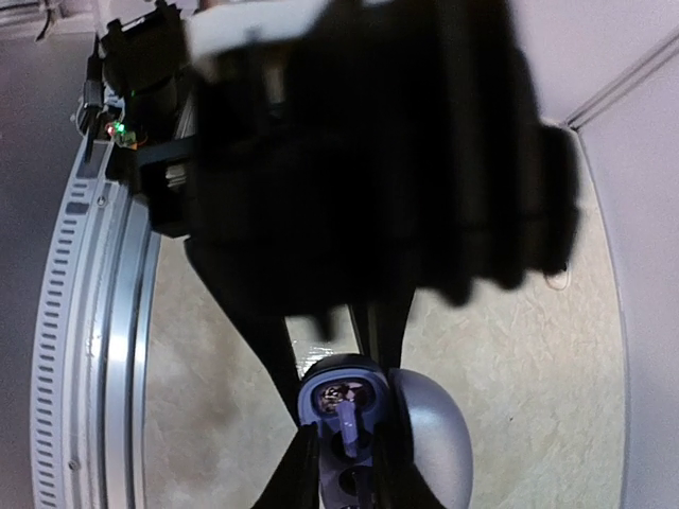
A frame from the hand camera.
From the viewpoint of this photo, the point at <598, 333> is 47.2cm away.
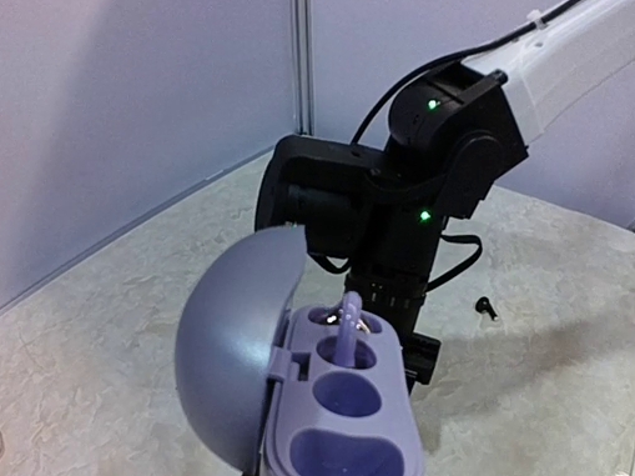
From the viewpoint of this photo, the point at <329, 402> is 7.7cm away.
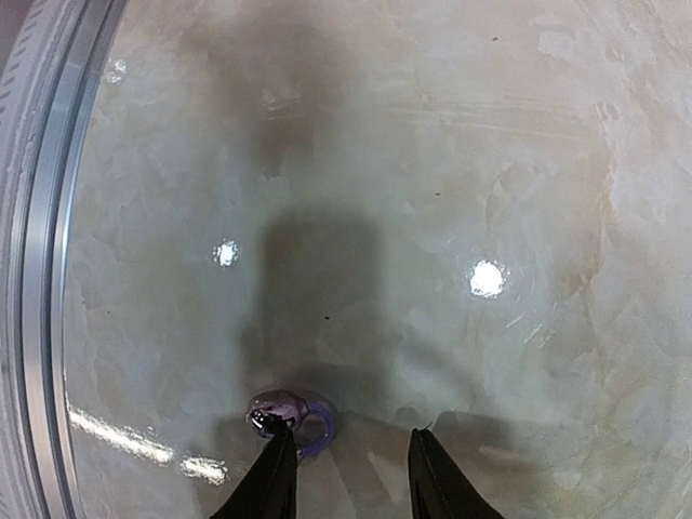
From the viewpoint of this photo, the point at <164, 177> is 12.6cm away.
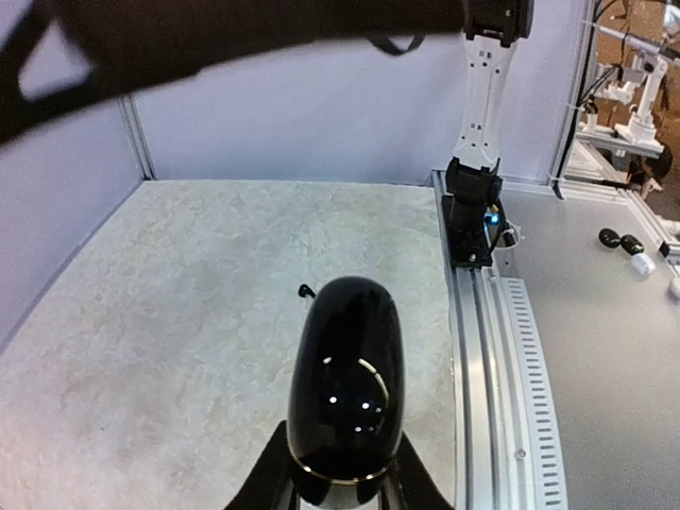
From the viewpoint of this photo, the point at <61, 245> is 60.2cm away.
